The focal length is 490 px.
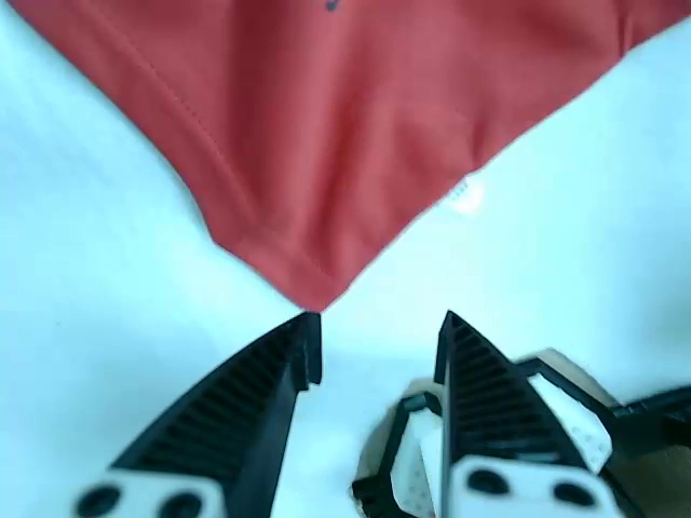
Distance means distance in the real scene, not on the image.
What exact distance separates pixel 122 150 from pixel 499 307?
0.525 feet

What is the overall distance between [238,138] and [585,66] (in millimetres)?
118

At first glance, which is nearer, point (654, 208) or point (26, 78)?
point (26, 78)

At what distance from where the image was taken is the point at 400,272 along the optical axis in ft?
0.653

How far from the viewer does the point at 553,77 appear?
0.164 m

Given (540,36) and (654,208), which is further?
(654,208)

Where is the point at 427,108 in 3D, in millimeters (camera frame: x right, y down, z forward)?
(28, -52, 166)

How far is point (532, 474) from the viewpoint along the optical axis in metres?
0.076

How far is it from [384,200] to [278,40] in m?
0.065

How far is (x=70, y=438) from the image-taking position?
23.3 centimetres

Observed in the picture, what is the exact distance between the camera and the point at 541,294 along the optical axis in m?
0.210

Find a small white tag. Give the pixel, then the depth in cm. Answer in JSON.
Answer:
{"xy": [464, 195], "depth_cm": 18.4}

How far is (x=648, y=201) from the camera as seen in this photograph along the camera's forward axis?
0.191 metres

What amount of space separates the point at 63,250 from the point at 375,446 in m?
0.171

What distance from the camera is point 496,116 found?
0.554ft

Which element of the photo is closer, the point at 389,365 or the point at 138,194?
the point at 138,194

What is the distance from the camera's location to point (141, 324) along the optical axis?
203 millimetres

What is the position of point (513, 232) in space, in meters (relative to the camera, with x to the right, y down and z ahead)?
(0.066, -0.011, 0.194)
